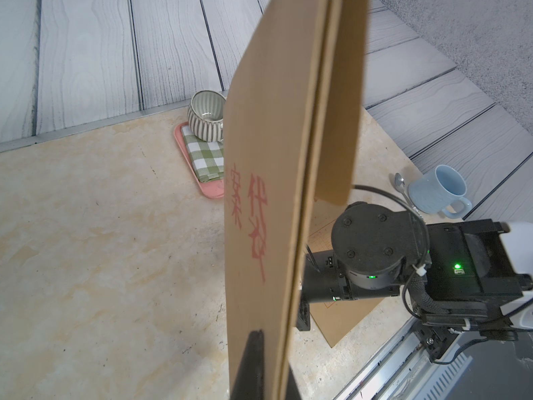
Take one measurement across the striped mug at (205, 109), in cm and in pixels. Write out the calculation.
Actual size ≈ 10.9 cm
Edge pixels: (204, 140), (207, 90)
Size in the image = sqrt((207 - 204)^2 + (140 - 90)^2) = 50 px
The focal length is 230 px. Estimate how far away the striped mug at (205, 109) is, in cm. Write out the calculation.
Depth = focal length * actual size / size in the image = 230 * 10.9 / 50 = 50.1 cm
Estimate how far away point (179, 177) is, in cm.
50.9
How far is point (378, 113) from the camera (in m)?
0.773
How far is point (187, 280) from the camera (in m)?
0.424
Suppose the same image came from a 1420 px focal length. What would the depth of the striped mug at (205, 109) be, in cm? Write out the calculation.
Depth = focal length * actual size / size in the image = 1420 * 10.9 / 50 = 309.6 cm
